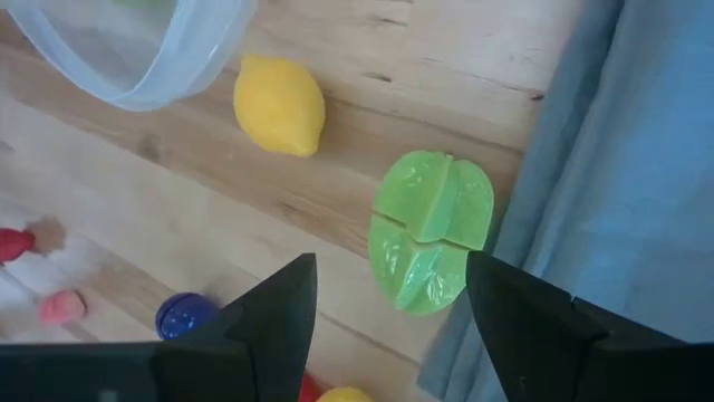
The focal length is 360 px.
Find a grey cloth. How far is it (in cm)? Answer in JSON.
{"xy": [625, 201], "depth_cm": 13.2}
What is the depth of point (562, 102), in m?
0.144
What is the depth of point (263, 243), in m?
0.229
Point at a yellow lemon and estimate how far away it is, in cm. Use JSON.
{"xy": [280, 103], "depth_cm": 16.6}
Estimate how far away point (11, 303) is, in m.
0.377
